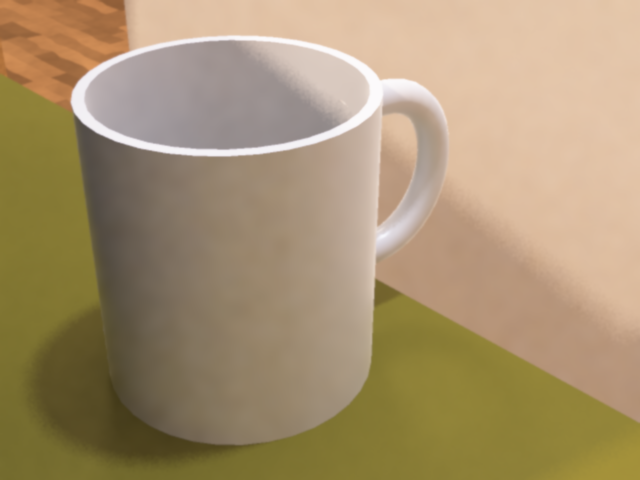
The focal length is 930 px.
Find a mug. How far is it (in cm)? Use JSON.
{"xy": [243, 232], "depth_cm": 21.2}
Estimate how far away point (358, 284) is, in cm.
24.2
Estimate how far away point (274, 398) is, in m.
0.24
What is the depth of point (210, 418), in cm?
24.1
